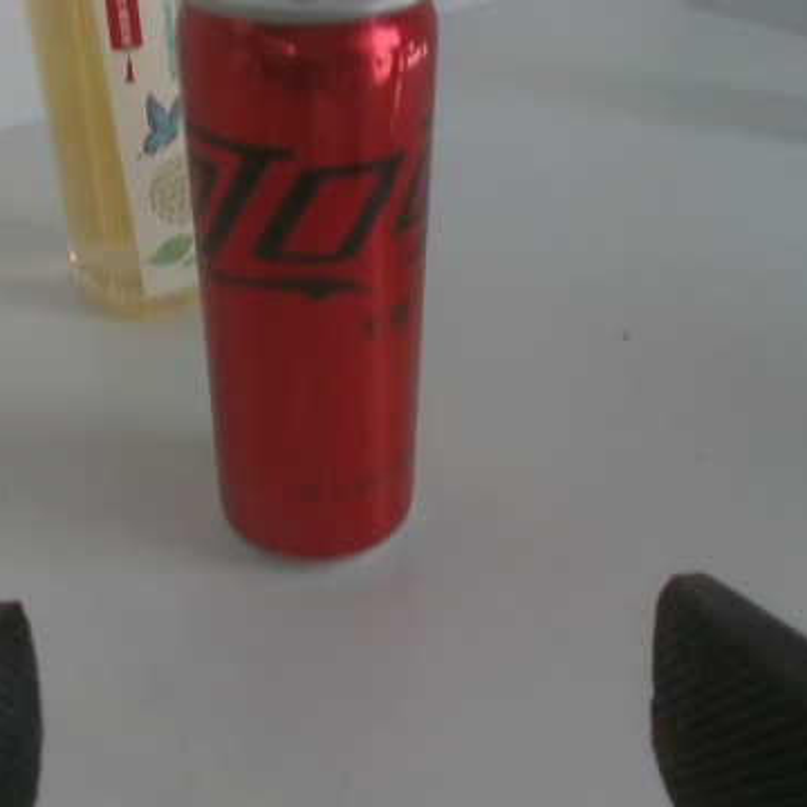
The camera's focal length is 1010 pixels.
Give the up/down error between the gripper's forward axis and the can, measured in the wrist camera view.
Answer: up by 1.8 cm
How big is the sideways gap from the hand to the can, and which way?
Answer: left by 0.5 cm
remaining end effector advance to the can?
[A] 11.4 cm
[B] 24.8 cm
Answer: [A]
